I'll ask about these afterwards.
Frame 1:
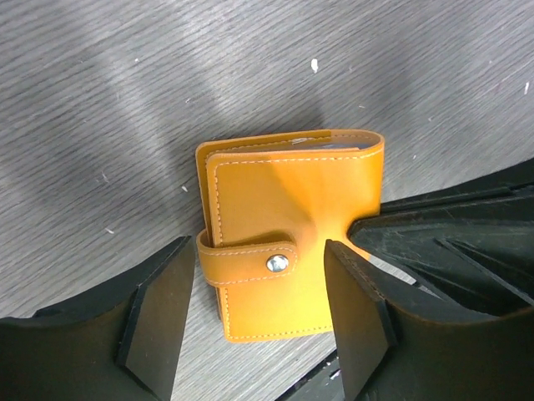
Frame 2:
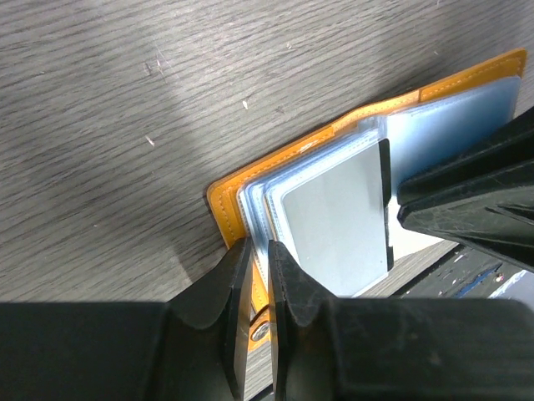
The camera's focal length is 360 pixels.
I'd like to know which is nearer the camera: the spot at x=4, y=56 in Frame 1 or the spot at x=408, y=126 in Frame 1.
The spot at x=4, y=56 in Frame 1
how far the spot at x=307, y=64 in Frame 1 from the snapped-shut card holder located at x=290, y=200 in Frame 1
64 millimeters
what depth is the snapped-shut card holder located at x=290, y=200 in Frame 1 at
146 millimeters
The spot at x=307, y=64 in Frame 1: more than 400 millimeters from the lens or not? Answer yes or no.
No
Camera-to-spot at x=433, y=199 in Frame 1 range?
153 millimeters
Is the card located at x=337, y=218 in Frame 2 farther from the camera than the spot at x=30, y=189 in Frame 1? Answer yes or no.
Yes
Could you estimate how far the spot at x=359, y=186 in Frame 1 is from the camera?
148 millimeters
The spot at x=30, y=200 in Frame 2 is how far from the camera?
102 millimeters
